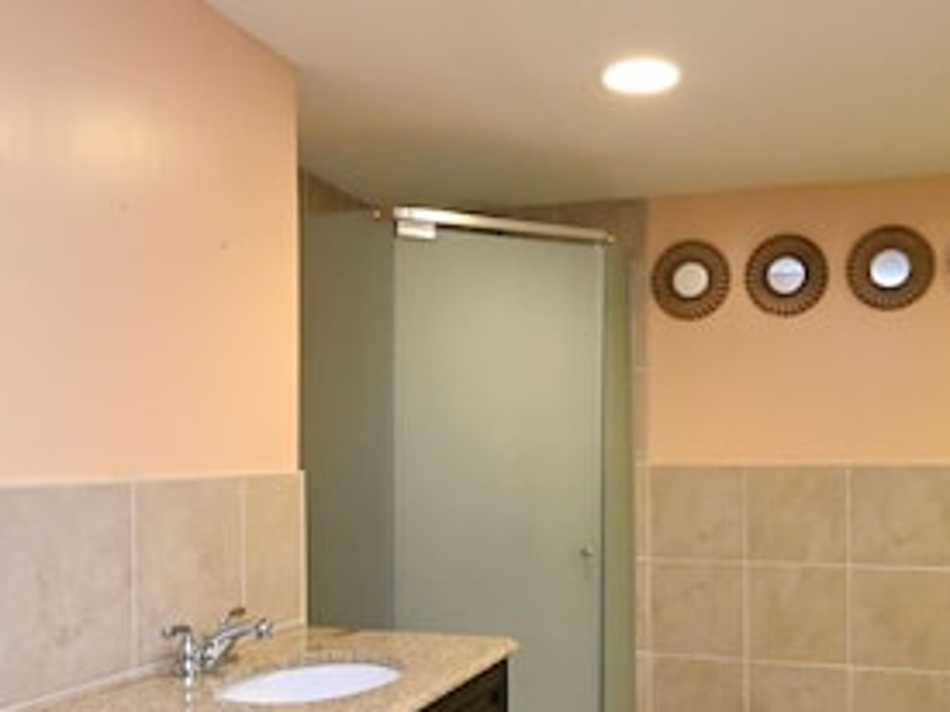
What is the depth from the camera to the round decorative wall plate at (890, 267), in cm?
295.9
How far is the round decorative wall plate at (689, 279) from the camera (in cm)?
316.8
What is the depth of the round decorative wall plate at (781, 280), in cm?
306.4
